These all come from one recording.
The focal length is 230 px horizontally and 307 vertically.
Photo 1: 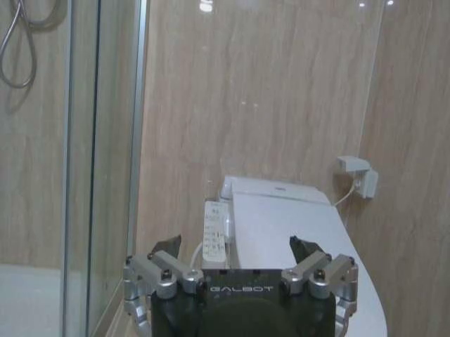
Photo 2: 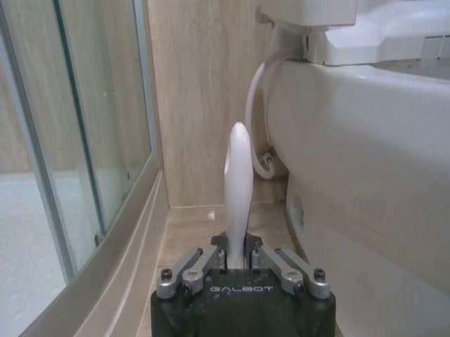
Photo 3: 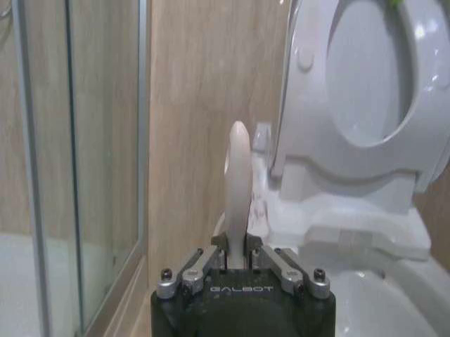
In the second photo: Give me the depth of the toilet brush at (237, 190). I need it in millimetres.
about 152 millimetres

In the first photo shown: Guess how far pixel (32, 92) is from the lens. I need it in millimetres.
about 938 millimetres

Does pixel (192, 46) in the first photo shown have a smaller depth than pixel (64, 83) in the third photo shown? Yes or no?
no

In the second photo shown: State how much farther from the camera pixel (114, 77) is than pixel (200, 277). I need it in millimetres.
about 394 millimetres

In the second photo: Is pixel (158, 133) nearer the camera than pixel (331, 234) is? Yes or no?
no

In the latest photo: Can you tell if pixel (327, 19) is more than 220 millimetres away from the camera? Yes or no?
yes

